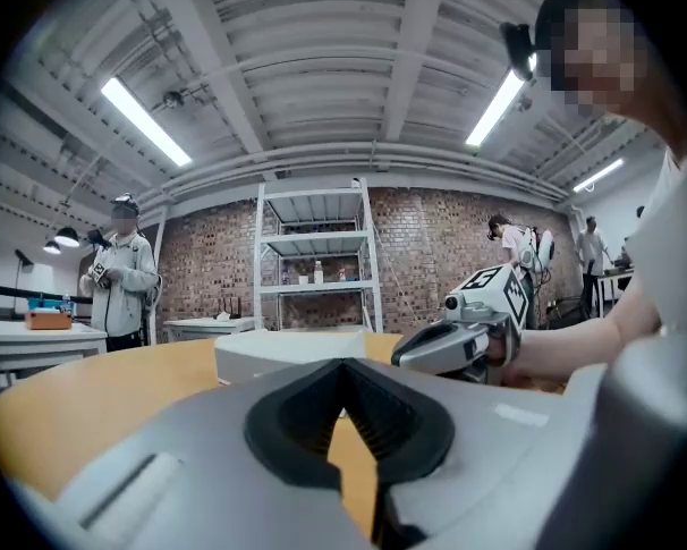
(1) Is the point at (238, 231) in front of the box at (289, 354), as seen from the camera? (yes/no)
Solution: No
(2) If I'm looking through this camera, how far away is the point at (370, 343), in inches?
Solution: 20.3 inches
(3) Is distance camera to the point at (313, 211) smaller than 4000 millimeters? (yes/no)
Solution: Yes
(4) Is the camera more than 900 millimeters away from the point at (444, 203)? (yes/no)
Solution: Yes
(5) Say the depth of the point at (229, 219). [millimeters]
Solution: 2040 millimeters
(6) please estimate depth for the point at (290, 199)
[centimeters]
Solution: 149.1 centimeters
